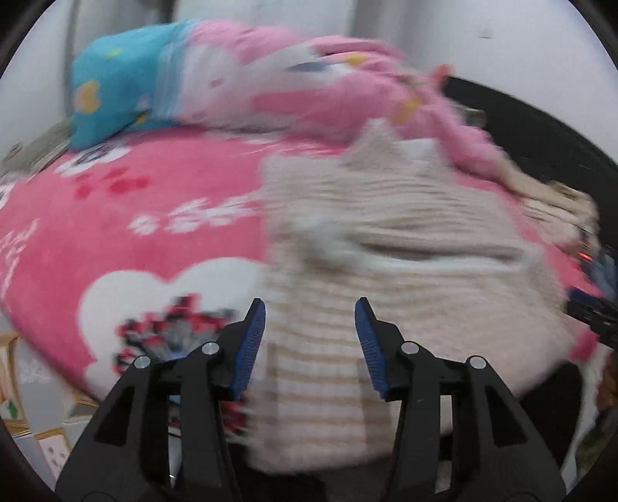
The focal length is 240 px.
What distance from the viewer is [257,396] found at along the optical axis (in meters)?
0.129

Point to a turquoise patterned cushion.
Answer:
(112, 85)

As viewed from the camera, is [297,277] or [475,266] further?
[475,266]

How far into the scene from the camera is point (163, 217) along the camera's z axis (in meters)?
0.244

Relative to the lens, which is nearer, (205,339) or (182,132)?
(205,339)

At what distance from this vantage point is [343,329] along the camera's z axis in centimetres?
16.9

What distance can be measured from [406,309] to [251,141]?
0.462m

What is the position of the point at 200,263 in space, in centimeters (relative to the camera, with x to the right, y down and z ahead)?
(-10.3, 1.6, 20.4)

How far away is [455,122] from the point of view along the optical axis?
513 millimetres

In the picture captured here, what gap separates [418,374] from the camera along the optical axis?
0.062 metres

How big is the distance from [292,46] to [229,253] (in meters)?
0.480

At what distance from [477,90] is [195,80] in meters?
1.468

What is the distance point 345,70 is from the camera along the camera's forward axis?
18.10 inches

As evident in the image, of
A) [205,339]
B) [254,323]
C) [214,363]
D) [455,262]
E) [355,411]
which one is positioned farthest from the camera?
[455,262]

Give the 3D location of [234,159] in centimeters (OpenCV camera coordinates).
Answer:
(-13.6, -15.3, 38.7)

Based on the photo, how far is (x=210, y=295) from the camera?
7.17 inches

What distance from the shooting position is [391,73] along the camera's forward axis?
494 mm

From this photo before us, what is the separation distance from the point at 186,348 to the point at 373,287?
0.159 m
